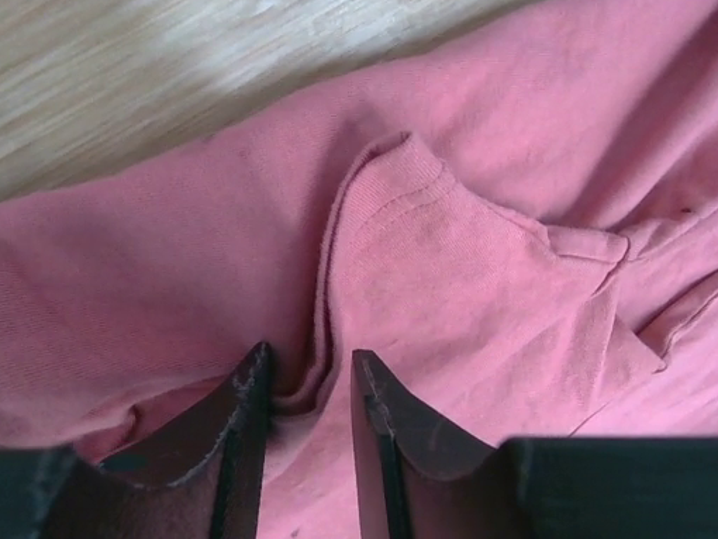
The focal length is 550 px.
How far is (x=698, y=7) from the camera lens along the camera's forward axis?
6.48 inches

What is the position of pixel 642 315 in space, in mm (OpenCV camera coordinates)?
(117, 19, 233)

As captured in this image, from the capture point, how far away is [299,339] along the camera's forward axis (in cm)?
15.2

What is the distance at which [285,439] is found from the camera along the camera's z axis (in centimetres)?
15.8

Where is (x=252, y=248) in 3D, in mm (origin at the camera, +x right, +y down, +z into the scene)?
(-27, -5, 137)

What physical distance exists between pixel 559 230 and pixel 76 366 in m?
0.14

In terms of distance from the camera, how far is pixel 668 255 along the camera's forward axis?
22.3 centimetres

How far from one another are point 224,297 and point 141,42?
2.44 inches

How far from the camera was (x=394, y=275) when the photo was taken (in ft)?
0.51

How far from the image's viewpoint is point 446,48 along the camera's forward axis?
0.459 ft

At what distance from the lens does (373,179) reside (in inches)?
5.40

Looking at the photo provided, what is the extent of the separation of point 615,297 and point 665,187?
0.143 feet

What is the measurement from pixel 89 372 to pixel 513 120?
0.13 m

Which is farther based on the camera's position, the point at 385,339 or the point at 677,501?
the point at 385,339

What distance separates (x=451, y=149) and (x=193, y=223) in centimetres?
7.0

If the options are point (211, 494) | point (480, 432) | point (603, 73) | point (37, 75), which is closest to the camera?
point (211, 494)

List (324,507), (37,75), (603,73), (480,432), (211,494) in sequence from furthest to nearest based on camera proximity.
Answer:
(480,432), (324,507), (603,73), (37,75), (211,494)

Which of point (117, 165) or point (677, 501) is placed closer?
point (677, 501)

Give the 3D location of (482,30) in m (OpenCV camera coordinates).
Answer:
(0.031, -0.061, 0.144)

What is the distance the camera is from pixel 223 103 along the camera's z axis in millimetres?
133

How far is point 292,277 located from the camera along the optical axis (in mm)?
145

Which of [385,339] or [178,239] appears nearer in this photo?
[178,239]

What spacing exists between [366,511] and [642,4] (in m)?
0.15
